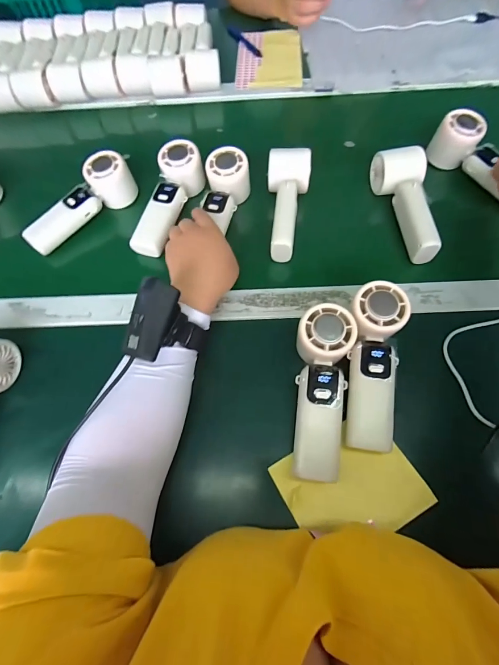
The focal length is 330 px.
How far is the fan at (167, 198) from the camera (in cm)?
43.9
